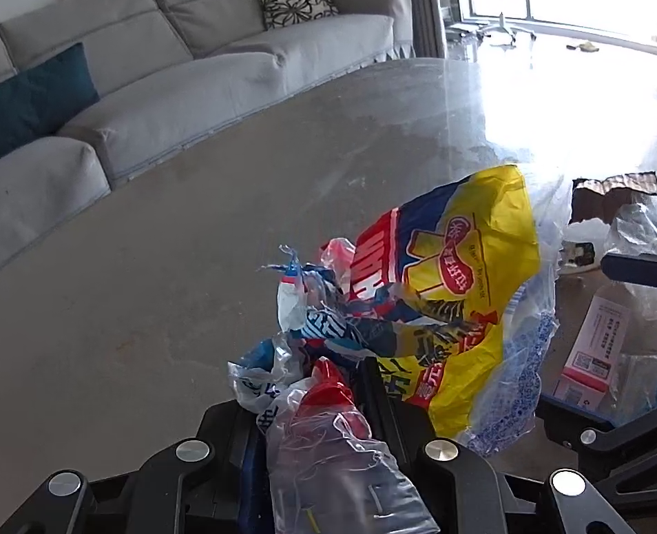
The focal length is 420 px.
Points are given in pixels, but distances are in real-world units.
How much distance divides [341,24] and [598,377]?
1.701 metres

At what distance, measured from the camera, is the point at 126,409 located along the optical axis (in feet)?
0.795

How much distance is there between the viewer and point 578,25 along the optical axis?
105.82 inches

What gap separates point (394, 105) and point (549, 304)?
21.28 inches

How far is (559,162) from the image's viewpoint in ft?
1.294

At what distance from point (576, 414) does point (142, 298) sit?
12.66 inches

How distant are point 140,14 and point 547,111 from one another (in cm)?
166.1

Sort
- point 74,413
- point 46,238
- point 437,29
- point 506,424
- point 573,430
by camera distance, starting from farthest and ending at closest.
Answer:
point 437,29 > point 46,238 > point 74,413 > point 573,430 > point 506,424

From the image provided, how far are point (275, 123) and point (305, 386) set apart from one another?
577 millimetres

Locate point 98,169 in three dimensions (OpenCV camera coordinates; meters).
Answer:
(-0.598, -0.259, 0.976)

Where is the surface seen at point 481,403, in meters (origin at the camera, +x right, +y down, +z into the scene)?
(0.041, 0.036, 0.103)

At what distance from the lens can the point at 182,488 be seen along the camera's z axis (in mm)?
65

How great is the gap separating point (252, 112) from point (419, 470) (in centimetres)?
136.6

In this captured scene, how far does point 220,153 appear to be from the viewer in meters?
0.553

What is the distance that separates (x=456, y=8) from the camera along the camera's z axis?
3.056 m

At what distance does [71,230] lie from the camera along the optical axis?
47.0 centimetres

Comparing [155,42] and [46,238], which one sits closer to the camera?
[46,238]

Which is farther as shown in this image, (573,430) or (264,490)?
(573,430)

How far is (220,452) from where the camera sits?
7.9 centimetres

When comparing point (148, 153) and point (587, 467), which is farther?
point (148, 153)

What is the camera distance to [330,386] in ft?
0.288

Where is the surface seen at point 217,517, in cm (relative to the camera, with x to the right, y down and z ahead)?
(-1.9, 4.3, 6.2)

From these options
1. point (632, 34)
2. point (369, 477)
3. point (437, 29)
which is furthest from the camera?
point (632, 34)
